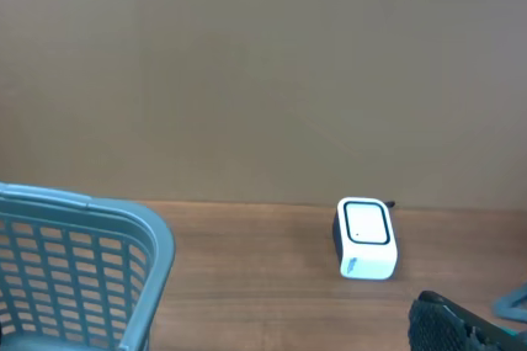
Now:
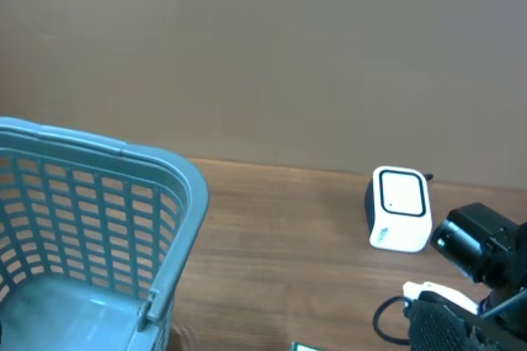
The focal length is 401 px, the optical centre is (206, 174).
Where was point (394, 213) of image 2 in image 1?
[361, 243]
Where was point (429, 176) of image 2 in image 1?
[390, 204]
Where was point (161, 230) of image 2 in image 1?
[132, 281]
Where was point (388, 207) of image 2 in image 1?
[354, 237]
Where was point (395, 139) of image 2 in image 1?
[356, 171]
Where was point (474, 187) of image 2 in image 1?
[434, 211]
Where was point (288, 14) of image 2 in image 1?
[244, 61]
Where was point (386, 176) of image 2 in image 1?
[349, 207]
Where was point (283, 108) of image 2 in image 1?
[247, 149]
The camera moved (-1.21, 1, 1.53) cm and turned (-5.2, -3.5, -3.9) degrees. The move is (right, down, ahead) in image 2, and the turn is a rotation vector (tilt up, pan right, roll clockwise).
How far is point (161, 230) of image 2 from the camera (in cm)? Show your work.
Match in image 1: (132, 281)
Lens distortion: small
With the camera's turn undone = (132, 281) rotated by (5.2, 3.5, 3.9) degrees = (153, 238)
Shift in x = 153 − 161 = -8 px, too small to triangulate
Depth by eye ≈ 47.0 cm
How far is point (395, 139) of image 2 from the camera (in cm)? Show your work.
Match in image 1: (356, 171)
Lens distortion: small
With the camera's turn undone = (356, 171) rotated by (5.2, 3.5, 3.9) degrees = (386, 145)
Shift in x = 386 − 395 = -9 px, too small to triangulate
Depth by eye ≈ 74.9 cm
